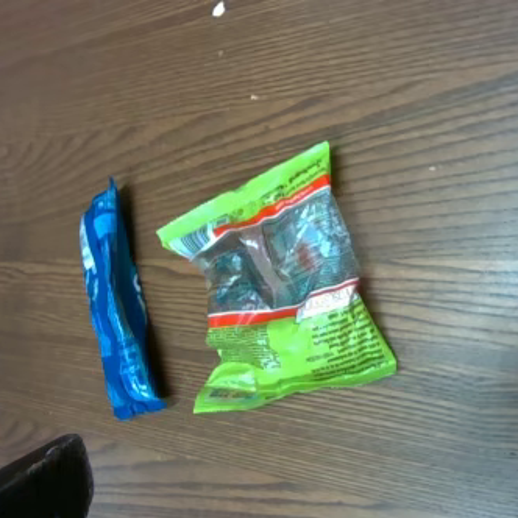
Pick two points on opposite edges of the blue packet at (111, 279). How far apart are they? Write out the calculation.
True span ≈ 18.4 cm
Endpoints: (95, 199), (138, 413)
Span in pixels = sqrt((138 - 95)^2 + (413 - 199)^2) = 218 px
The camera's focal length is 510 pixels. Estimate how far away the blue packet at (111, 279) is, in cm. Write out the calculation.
Distance = focal length * true span / span in pixels = 510 * 18.4 / 218 = 43.0 cm
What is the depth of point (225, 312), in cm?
35.5
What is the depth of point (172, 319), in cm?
42.5
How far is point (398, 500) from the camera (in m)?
0.334
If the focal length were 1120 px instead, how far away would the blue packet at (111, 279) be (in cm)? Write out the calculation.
Distance = focal length * true span / span in pixels = 1120 * 18.4 / 218 = 94.5 cm
